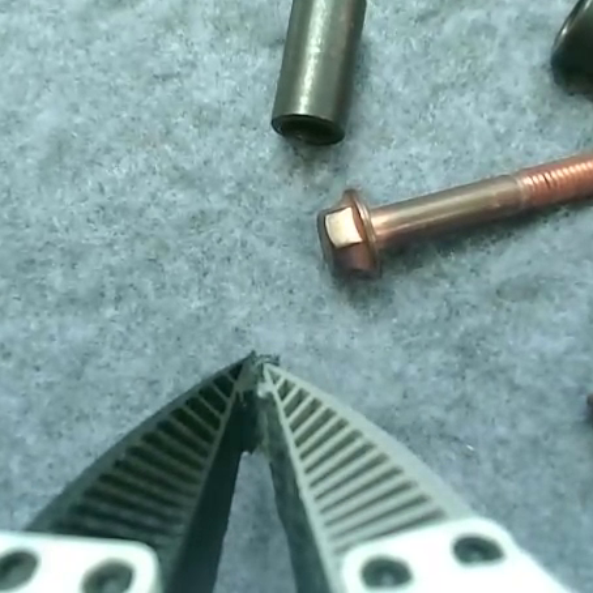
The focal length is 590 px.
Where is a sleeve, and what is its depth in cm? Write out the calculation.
Pixel: (319, 62)
Opposite edges: (284, 53), (354, 66)
Size in pixels = √((354 - 284)² + (66 - 53)²) = 71 px
Actual size ≈ 1.7 cm
Distance from the camera = focal length × actual size / size in pixels = 590 × 1.7 / 71 = 14.1 cm
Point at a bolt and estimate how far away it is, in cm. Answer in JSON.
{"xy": [476, 207], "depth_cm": 13.3}
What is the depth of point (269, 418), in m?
0.113
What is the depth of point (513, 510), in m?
0.133
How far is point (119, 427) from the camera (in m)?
0.139
